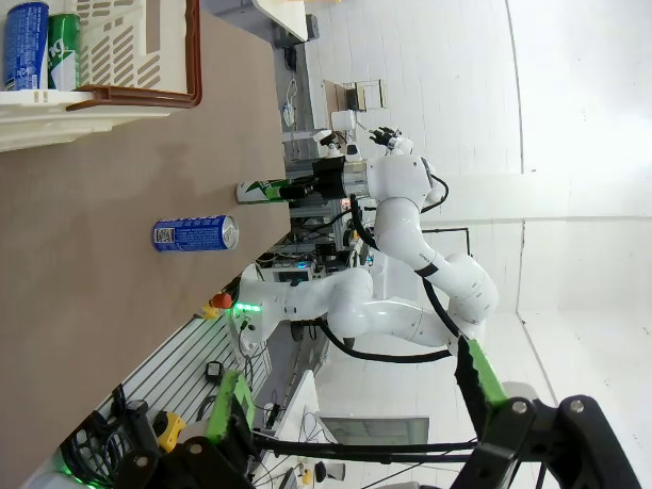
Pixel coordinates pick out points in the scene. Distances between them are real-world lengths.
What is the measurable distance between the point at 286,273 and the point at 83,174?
262.3 cm

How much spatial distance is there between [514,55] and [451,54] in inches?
27.91

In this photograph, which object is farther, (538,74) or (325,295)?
(538,74)

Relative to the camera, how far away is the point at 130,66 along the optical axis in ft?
1.14

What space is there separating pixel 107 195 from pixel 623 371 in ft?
13.20

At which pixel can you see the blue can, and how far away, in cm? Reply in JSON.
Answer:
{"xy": [193, 234], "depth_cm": 55.3}

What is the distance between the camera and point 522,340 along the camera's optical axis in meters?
3.81

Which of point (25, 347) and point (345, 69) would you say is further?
point (345, 69)

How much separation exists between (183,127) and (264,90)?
0.45 meters

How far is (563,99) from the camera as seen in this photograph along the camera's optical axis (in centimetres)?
347.6

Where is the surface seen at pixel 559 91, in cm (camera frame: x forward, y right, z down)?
(345.9, 254.9, -170.6)

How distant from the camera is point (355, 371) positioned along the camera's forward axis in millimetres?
4136

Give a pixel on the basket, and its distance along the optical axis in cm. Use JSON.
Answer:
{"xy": [98, 94], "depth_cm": 22.4}

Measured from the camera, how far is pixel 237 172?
872mm

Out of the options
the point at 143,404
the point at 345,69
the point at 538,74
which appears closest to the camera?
the point at 143,404

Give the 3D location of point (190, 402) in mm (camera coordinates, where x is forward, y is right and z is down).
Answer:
(858, -337, 386)

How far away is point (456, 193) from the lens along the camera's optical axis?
4235 mm

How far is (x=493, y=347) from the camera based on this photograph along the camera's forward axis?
384.3cm

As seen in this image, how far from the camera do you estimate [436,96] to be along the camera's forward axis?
12.974 feet
